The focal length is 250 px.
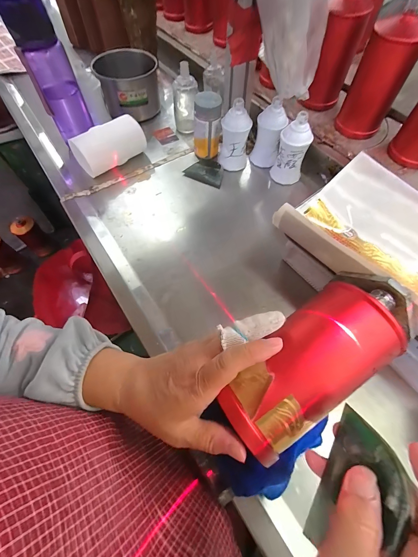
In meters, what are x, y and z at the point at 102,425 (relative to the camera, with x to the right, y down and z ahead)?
(-0.103, 0.142, 0.242)

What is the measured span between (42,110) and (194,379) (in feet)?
2.935

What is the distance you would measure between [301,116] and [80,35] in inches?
34.43

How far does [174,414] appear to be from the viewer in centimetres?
21.2

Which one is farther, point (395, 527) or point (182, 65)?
point (182, 65)

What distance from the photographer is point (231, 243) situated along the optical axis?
0.571 meters

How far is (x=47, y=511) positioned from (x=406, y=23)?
726mm

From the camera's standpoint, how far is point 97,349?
266mm

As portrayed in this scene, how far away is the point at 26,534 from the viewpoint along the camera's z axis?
0.135 metres

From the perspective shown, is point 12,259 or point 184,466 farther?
point 12,259

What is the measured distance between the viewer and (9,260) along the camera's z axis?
3.354 feet

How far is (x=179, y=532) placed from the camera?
0.749 ft

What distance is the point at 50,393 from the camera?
234 millimetres

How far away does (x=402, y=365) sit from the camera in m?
0.315

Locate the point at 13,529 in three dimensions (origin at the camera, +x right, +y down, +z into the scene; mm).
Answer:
(-103, 131, 132)

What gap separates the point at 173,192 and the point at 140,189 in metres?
0.066

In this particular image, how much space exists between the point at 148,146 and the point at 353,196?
0.432 metres

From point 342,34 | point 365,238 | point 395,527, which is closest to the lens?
point 395,527

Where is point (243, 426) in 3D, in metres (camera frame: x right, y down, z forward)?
(0.028, 0.119, 0.202)

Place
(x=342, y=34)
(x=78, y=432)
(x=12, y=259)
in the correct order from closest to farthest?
(x=78, y=432) → (x=342, y=34) → (x=12, y=259)

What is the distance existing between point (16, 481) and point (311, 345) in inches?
9.02

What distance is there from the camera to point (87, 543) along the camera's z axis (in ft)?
0.543
